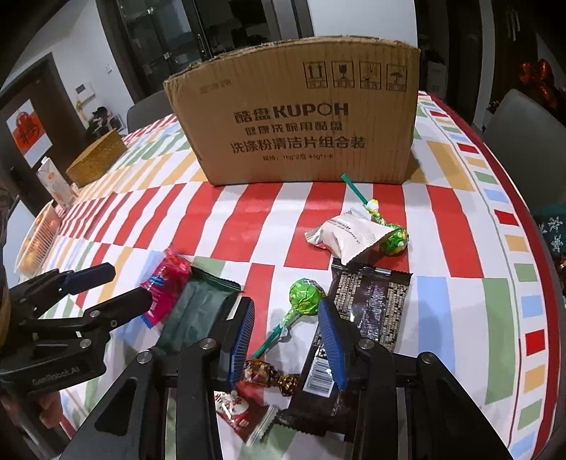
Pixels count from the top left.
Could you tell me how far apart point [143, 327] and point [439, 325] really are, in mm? roughly 259 mm
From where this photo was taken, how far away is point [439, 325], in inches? roughly 5 in
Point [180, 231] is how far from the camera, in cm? roughly 23 cm
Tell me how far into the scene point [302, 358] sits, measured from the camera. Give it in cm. roughly 14 cm
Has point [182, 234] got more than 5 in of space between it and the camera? yes
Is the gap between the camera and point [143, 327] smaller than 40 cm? yes
